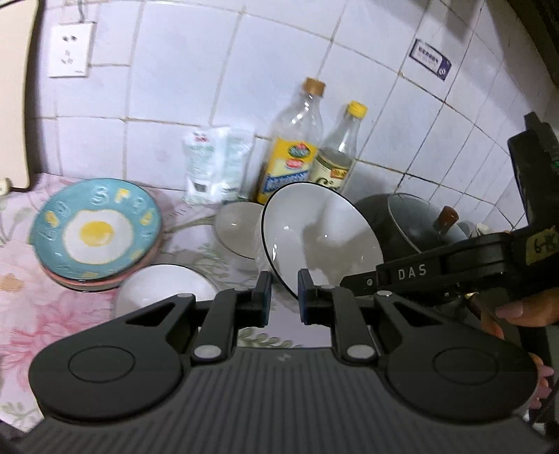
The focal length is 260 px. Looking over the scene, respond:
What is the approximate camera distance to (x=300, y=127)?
0.397m

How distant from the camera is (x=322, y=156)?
0.455 meters

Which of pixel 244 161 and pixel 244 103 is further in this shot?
pixel 244 161

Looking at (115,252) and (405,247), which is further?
(405,247)

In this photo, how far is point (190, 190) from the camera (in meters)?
0.436

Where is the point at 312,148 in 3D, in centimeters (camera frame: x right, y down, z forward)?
(5.3, -11.1, 42.0)

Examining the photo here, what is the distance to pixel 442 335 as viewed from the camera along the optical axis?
6.0 cm

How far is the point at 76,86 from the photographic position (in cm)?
29.3

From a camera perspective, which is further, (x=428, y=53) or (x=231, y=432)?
(x=428, y=53)

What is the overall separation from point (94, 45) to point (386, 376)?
0.486 metres

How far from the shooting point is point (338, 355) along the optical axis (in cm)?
6.0

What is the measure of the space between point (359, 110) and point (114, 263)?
440 mm

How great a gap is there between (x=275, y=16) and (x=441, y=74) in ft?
1.183

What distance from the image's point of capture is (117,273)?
0.255 meters

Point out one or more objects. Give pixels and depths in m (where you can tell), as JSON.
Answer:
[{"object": "white bag", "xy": [215, 164], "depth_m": 0.421}, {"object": "blue fried-egg plate", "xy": [96, 231], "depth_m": 0.309}, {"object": "white bowl", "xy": [168, 288], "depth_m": 0.283}, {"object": "wall socket", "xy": [72, 49]}, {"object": "floral cloth", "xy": [42, 314]}]

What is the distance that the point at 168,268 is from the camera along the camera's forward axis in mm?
287

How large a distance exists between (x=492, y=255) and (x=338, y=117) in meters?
0.414

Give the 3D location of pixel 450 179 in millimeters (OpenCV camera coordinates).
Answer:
(488, -105, 628)
